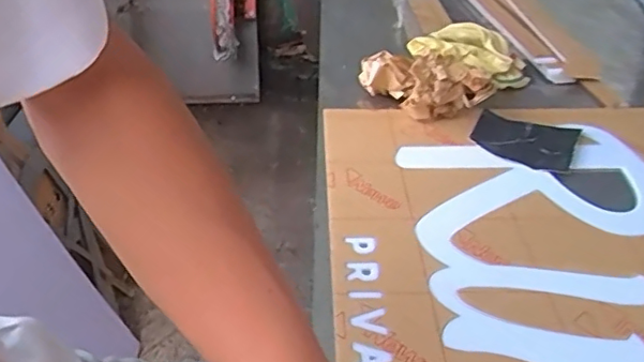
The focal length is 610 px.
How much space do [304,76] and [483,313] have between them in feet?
6.65

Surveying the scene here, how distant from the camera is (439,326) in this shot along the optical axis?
0.49 m

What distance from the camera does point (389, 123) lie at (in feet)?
2.50

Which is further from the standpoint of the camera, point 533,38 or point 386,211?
point 533,38

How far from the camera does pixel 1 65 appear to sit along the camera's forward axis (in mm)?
228

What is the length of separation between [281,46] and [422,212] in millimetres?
2068

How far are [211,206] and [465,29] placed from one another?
0.66 metres

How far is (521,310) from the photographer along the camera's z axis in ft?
1.67

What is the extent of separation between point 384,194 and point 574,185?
0.684ft

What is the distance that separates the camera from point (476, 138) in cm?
71.2

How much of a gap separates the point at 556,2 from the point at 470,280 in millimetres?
909

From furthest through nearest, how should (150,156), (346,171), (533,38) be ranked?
(533,38) > (346,171) > (150,156)

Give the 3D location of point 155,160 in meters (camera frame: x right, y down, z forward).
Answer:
(-0.078, -0.010, 0.286)

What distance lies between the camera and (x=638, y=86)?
2.925ft

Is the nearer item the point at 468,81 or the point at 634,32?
the point at 468,81

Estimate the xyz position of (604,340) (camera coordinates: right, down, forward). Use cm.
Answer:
(22.3, 12.6, 48.6)

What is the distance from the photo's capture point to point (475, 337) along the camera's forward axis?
18.93 inches

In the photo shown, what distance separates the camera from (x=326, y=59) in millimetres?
899

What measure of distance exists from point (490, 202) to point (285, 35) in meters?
2.08

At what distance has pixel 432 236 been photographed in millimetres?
581

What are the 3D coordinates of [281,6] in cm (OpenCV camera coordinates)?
(-17.5, -74.9, 261.0)

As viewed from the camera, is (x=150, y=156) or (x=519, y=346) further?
(x=519, y=346)

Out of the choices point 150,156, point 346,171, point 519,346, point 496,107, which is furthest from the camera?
point 496,107
